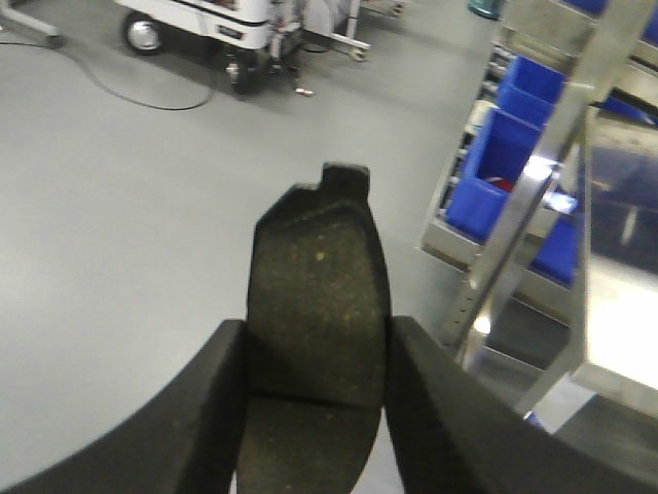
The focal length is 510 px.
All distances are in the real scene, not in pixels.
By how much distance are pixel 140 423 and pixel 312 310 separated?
4.5 centimetres

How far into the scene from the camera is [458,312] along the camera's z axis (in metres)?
1.262

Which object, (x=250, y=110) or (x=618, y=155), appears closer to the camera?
(x=618, y=155)

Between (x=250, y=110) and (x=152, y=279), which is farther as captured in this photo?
(x=250, y=110)

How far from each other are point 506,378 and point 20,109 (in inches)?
73.20

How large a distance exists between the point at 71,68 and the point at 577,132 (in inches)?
77.68

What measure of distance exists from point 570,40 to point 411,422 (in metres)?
0.908

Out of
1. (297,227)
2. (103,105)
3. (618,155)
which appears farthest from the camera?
(103,105)

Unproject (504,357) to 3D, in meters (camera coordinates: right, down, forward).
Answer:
(0.492, 0.349, 1.330)

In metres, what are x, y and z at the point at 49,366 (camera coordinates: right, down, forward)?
(-0.624, 0.334, 1.194)

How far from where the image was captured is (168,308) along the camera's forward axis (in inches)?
53.32

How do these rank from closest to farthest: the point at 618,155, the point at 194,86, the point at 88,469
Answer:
the point at 88,469, the point at 618,155, the point at 194,86

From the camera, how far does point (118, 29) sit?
2.386 m

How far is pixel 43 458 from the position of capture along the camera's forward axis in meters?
1.052

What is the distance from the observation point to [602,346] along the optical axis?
1.615 feet

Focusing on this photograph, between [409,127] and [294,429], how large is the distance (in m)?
2.130

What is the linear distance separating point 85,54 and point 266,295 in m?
2.424

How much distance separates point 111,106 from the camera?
1961 millimetres

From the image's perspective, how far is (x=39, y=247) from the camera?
4.712 ft

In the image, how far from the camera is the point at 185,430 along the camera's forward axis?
0.072 metres

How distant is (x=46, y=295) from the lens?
1.328m

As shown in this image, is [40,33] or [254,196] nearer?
[254,196]

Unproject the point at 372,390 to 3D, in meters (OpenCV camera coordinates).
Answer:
(0.012, 0.037, 0.112)
